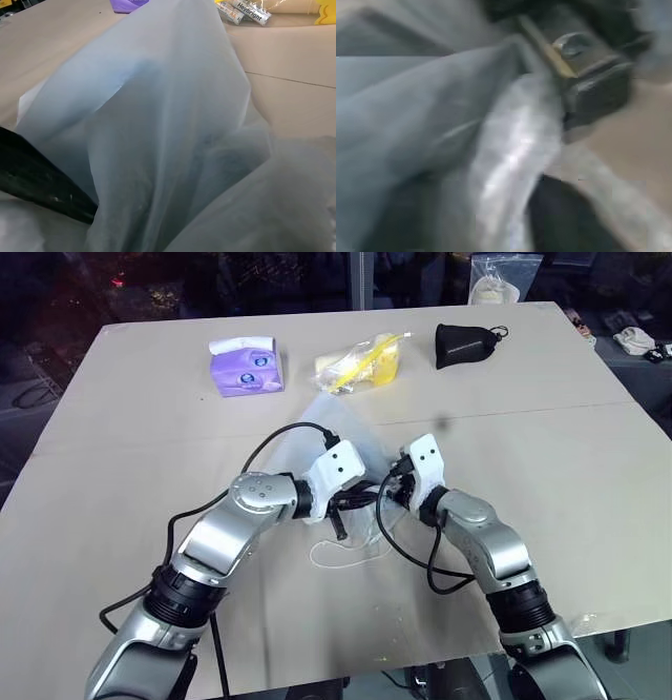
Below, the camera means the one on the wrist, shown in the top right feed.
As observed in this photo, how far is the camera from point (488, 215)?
0.07 m

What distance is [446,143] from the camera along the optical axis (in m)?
0.09

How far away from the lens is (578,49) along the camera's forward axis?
90 mm

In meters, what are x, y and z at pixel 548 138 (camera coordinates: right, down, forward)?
(0.009, 0.003, 0.087)

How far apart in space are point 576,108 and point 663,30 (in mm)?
24

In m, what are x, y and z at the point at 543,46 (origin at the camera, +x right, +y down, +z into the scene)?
(0.008, -0.016, 0.092)

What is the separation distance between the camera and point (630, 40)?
0.09 metres

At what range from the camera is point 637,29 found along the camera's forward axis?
93mm

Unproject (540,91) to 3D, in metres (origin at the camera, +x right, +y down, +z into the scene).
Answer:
(0.007, -0.007, 0.091)

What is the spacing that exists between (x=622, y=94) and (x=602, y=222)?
0.03 meters

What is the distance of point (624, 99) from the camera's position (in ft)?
0.32

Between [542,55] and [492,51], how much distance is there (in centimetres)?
1.1

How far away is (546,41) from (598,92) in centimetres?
1.5

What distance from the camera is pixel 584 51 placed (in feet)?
0.29

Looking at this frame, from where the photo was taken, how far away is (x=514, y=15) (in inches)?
3.70

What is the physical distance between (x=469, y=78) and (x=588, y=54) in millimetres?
25

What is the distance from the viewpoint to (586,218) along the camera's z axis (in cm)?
7.5

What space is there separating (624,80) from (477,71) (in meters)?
0.03
